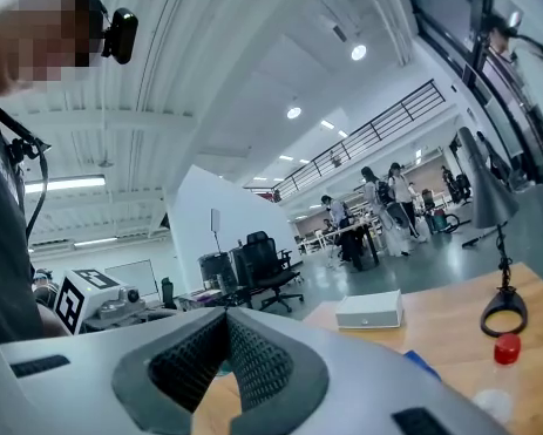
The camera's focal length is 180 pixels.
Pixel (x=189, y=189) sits 326.2cm from the camera.
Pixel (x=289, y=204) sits 519.9cm from the camera.
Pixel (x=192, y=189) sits 331.6cm from the camera.
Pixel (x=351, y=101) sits 470.0cm from the camera.
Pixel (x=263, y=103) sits 328.2cm from the camera.
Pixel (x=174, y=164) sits 242.4cm from the camera.
